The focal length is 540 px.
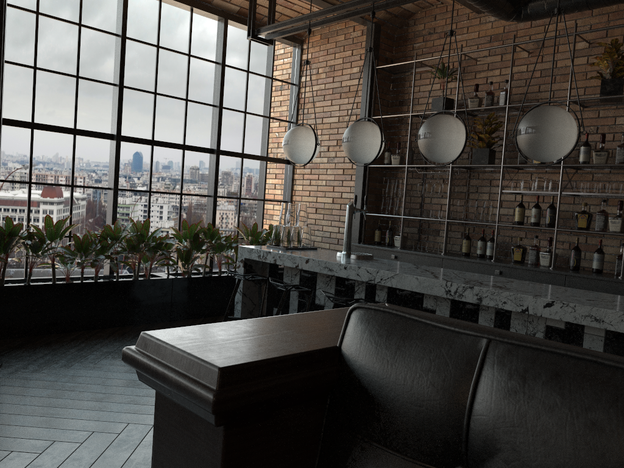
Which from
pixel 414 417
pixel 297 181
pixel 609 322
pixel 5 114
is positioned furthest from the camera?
pixel 297 181

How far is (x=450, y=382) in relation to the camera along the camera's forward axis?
505 mm

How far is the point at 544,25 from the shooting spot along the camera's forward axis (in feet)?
17.4

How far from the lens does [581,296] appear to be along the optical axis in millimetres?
3124

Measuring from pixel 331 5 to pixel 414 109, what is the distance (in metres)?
1.51

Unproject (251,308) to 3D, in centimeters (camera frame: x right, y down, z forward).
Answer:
(-55, 68, 497)

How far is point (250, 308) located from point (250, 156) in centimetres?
253

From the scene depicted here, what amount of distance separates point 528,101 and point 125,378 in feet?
14.7

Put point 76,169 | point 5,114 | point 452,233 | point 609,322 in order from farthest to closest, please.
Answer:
point 452,233
point 76,169
point 5,114
point 609,322

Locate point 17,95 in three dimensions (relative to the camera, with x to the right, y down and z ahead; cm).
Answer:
(-271, -128, 498)

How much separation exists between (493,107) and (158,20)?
12.0 ft

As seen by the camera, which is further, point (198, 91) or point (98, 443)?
point (198, 91)

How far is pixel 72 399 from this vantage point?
11.1 ft

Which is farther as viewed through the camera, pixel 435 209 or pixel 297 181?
pixel 297 181

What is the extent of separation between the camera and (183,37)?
6083 millimetres

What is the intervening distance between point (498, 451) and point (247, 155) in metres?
6.54

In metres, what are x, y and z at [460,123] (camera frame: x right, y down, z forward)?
(1.02, -0.76, 3.70)

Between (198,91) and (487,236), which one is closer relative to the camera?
(487,236)

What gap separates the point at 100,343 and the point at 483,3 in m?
4.34

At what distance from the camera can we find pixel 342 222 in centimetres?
666

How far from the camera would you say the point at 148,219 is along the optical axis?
551cm

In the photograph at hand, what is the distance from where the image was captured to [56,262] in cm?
535

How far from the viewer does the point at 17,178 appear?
5.04m
